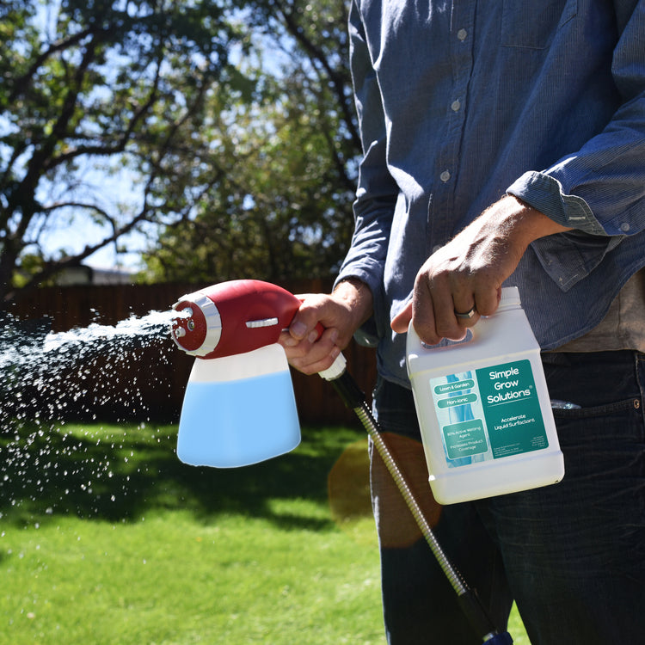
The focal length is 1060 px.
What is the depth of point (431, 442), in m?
1.165
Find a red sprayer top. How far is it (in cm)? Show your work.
Position in the image: (232, 317)
Edge pixels: (172, 331), (299, 302)
Size in the image = √((299 − 172)² + (331 − 302)²) = 130 px
Physical size ≈ 14.4 cm
Depth = focal length × physical size / size in the image = 1060 × 14.4 / 130 = 117.4 cm
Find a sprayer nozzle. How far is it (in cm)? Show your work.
Position in the image: (196, 324)
Edge pixels: (193, 293), (199, 355)
Size in the image = √((199 − 193)² + (355 − 293)²) = 62 px
Physical size ≈ 6.7 cm
Depth = focal length × physical size / size in the image = 1060 × 6.7 / 62 = 114.5 cm
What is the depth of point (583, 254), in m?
1.176
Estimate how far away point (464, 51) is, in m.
1.275
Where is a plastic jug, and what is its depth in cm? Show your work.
Position in the image: (485, 409)
Edge pixels: (490, 495), (502, 289)
Size in the image = √((502 − 490)² + (495 − 289)²) = 206 px
Physical size ≈ 22.6 cm
Depth = focal length × physical size / size in the image = 1060 × 22.6 / 206 = 116.3 cm
